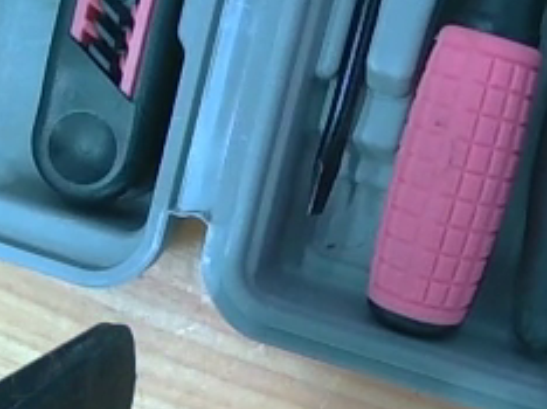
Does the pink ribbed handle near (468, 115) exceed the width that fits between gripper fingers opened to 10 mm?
Yes.
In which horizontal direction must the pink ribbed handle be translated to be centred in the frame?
Left.
